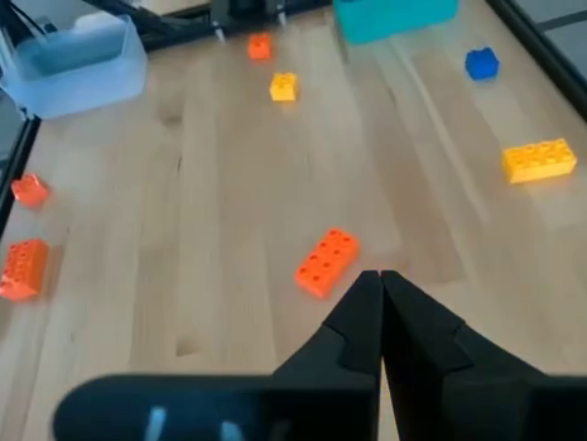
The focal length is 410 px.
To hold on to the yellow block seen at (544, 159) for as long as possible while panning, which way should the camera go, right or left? Right
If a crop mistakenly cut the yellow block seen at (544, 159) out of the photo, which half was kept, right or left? Left
